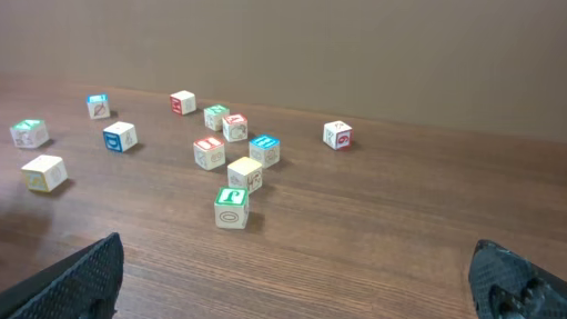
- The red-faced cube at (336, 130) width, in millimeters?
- 40 mm
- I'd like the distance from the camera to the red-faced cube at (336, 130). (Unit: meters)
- 0.517 m
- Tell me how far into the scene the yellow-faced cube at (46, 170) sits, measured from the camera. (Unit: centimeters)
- 40.2 cm
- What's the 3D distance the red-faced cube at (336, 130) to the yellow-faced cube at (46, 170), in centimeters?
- 36.1 cm
